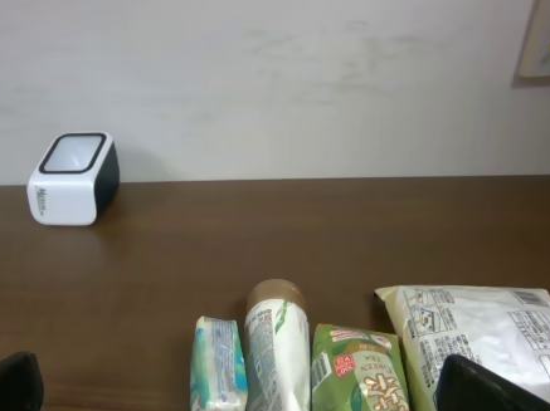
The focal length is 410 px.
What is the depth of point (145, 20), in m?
0.535
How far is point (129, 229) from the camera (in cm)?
51.5
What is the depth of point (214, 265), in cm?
43.7
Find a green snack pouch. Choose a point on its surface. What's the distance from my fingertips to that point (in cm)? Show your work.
Where the fingertips would meet: pixel (237, 374), depth ≈ 9.5 cm
Green snack pouch: pixel (360, 406), depth ≈ 23.2 cm
Forward = object depth - fingertip depth = 23.2 - 9.5 = 13.7 cm
Right of the fingertips ≈ 7.0 cm
Down from the fingertips ≈ 6.9 cm
Distance = √(forward² + right² + down²) = √(13.7² + 7.0² + 6.9²) = 16.9 cm
